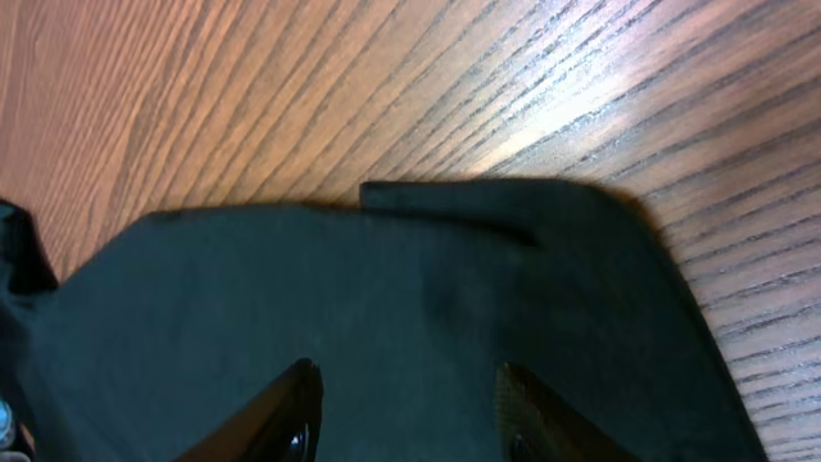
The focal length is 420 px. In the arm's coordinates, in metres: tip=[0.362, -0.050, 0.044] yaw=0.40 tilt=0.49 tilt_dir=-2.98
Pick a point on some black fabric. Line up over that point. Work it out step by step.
Black fabric: pixel (429, 286)
Where the gripper would land: (476, 294)
Gap right in the picture ≈ -0.018 m
Gap up in the picture ≈ -0.002 m
Picture right, in the arm's axes = (cos(yaw), sin(yaw)) = (cos(0.40), sin(0.40)) = (0.921, 0.389)
Picture up, in the arm's axes = (-sin(yaw), cos(yaw)) = (-0.389, 0.921)
Move = gap right × picture right + gap up × picture up = -0.018 × (0.921, 0.389) + (-0.002) × (-0.389, 0.921) = (-0.016, -0.009) m
Goal = tip + move = (0.362, -0.050) + (-0.016, -0.009) = (0.346, -0.059) m
Length of the move = √((-0.016)² + (-0.009)²) = 0.018 m
Lined up before the move (within 0.02 m)? 0.018 < 0.02, so yes
